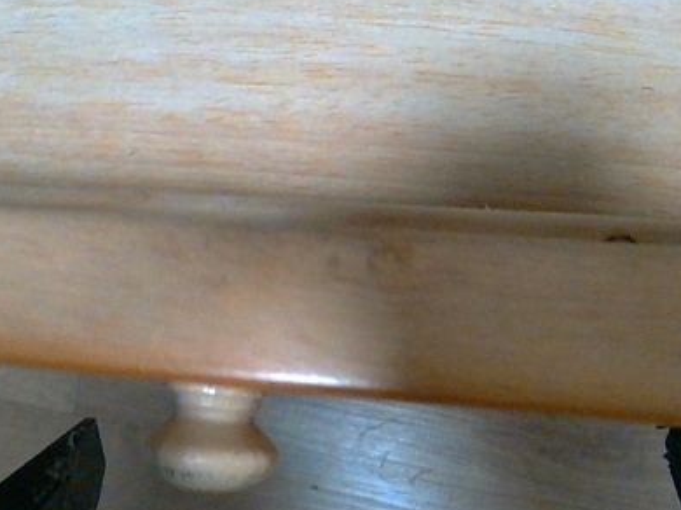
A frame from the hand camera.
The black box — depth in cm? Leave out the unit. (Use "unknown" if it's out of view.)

unknown

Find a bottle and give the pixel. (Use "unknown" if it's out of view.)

unknown

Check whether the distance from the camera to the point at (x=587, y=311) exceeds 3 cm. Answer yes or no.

yes

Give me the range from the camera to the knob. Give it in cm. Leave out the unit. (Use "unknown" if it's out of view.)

11.1

